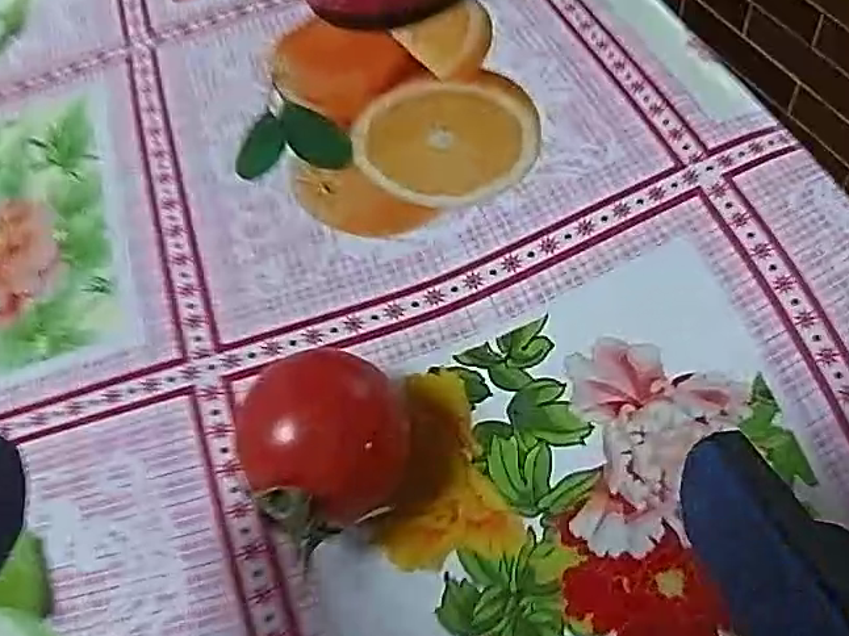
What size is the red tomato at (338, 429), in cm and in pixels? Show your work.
Actual size ≈ 3.2 cm
Opposite edges: (247, 481), (401, 394)
Size in the image = √((401 - 247)² + (481 - 394)²) = 177 px
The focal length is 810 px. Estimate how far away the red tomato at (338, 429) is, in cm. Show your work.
Depth = focal length × actual size / size in the image = 810 × 3.2 / 177 = 14.6 cm
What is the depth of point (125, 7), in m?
0.27
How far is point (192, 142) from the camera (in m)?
0.22
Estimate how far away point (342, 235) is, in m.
0.19
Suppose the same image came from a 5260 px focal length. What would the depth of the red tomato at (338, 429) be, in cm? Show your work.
Depth = focal length × actual size / size in the image = 5260 × 3.2 / 177 = 95.1 cm
